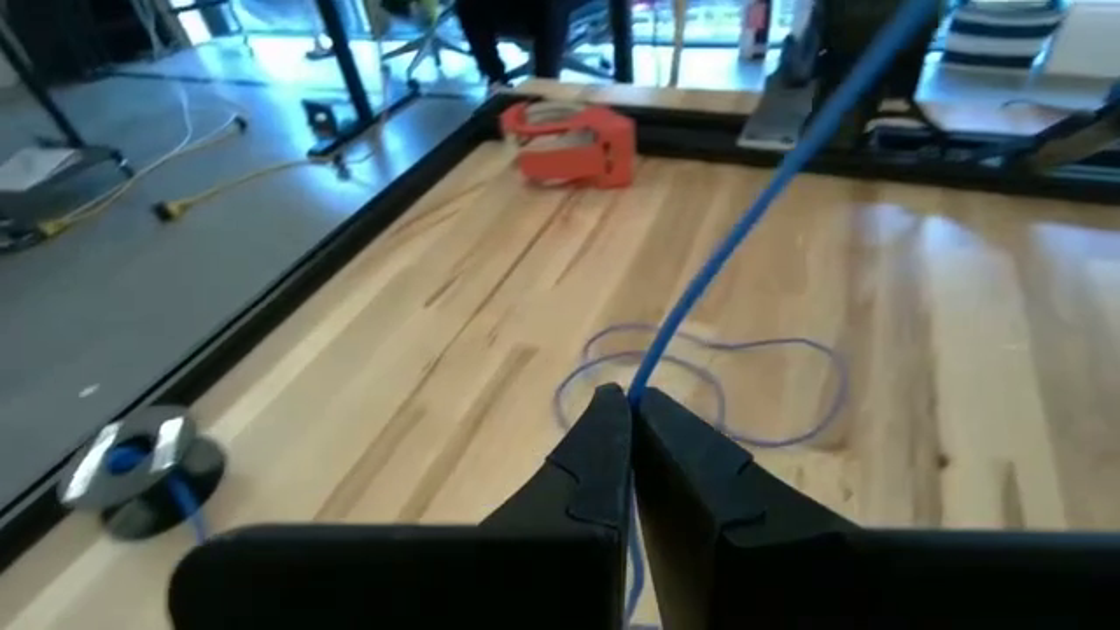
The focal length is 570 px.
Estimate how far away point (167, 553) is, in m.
0.297
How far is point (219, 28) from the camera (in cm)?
408.9
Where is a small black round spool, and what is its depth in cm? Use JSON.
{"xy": [126, 496], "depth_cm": 28.9}
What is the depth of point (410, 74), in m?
3.290
